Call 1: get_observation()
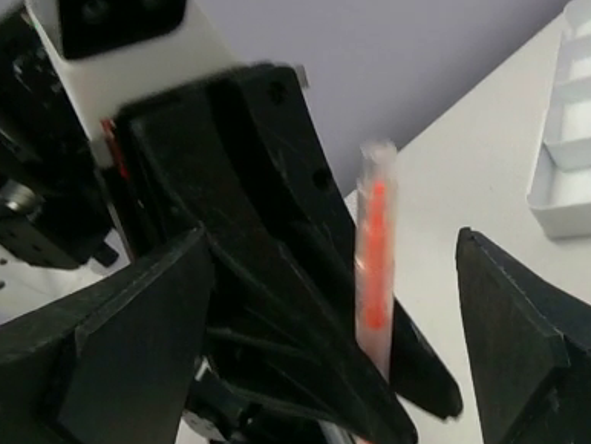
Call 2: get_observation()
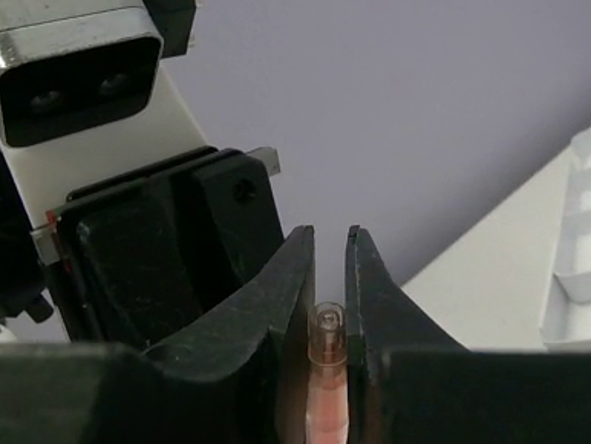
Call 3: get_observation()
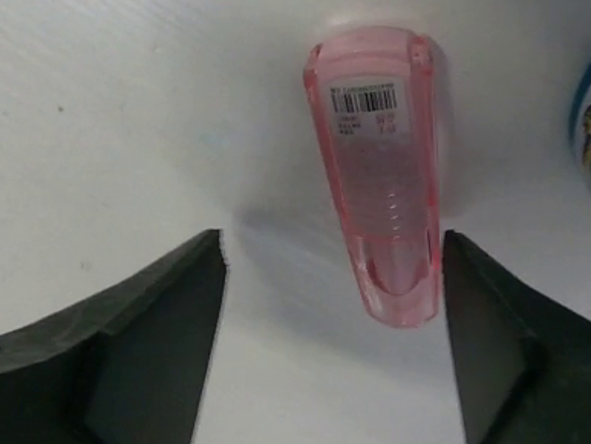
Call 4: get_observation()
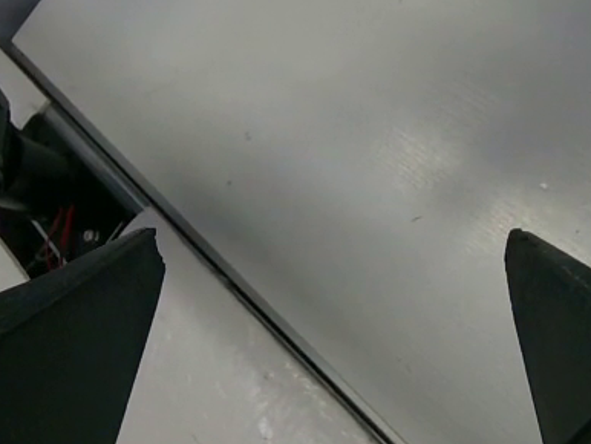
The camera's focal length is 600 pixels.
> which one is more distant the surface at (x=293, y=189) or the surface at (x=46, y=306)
the surface at (x=293, y=189)
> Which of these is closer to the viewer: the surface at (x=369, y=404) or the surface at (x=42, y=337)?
the surface at (x=42, y=337)
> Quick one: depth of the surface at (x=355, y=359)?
0.383 m
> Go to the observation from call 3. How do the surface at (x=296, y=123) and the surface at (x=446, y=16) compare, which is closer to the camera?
the surface at (x=446, y=16)
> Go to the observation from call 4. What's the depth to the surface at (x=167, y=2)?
0.582 m
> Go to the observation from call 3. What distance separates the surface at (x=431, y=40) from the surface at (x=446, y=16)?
0.006 m
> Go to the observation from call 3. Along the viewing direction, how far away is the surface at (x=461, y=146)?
0.139 m
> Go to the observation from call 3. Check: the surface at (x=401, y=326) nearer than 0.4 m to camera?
yes
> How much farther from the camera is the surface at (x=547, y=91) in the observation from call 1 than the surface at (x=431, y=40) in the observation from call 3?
0.540 m
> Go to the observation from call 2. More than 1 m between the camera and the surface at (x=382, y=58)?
no
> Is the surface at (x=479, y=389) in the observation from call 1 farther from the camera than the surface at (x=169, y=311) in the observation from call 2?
no
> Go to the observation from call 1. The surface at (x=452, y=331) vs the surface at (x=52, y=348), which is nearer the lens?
the surface at (x=52, y=348)
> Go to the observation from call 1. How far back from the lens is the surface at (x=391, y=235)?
0.149 m
